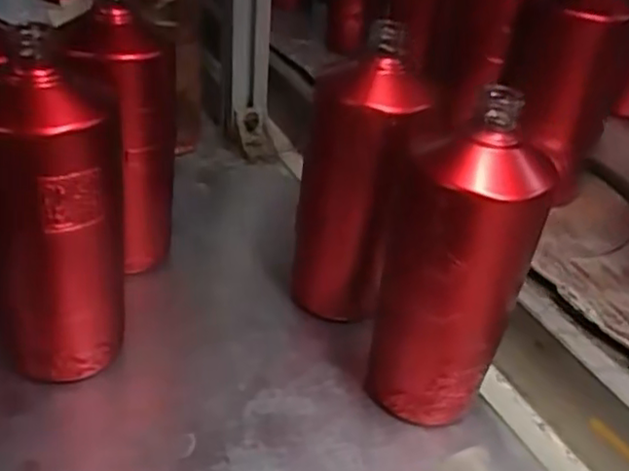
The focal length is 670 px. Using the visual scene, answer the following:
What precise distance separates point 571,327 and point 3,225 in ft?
1.250

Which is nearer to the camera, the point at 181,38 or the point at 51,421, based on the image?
the point at 51,421

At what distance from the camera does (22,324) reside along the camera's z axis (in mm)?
393

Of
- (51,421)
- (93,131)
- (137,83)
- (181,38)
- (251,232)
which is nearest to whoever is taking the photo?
(93,131)

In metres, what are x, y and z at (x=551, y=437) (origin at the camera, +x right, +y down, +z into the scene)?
(0.172, 0.147, 0.488)

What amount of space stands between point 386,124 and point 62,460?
0.280m

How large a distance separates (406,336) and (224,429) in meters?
0.128

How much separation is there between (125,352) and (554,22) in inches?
18.95

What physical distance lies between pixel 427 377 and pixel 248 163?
14.85 inches

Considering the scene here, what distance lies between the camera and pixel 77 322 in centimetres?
41.1

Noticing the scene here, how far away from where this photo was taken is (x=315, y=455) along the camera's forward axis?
41.0cm

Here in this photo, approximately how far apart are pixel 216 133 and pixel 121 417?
1.336ft

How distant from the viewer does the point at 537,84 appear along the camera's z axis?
646mm

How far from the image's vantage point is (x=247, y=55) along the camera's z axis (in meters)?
1.146

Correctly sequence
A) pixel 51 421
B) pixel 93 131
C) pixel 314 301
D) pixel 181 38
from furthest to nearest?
pixel 181 38 > pixel 314 301 > pixel 51 421 > pixel 93 131

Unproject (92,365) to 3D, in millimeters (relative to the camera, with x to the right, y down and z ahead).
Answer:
(-143, 84, 434)

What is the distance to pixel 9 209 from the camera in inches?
13.99

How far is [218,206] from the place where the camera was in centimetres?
65.5

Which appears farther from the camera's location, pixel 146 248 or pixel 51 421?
pixel 146 248

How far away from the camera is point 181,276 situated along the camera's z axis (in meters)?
0.541

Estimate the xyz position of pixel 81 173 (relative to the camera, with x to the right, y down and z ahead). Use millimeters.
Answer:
(-123, -33, 355)

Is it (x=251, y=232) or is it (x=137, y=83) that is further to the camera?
(x=251, y=232)

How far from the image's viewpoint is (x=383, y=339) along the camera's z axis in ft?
1.508
